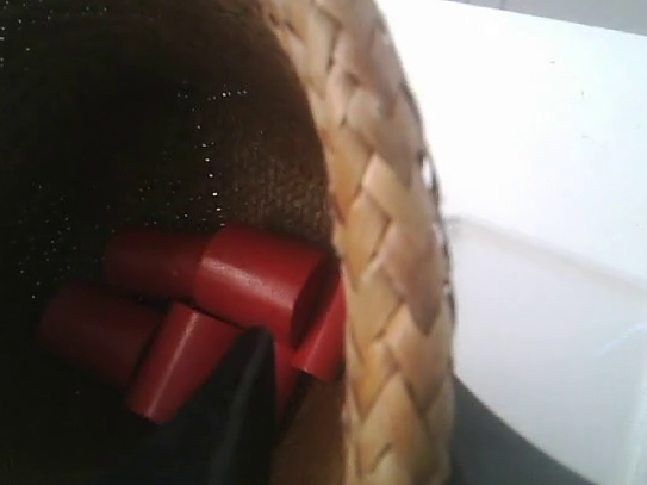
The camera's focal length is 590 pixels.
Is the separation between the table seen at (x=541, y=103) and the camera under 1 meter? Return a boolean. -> true
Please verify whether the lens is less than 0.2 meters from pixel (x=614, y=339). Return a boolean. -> false
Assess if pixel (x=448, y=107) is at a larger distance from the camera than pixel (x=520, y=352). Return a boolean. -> true
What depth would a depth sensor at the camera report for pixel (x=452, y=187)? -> 0.484 meters
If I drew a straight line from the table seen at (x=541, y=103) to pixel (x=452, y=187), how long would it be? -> 0.123 meters
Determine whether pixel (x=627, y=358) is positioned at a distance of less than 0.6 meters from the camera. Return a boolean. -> true
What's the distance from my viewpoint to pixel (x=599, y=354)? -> 0.412 meters
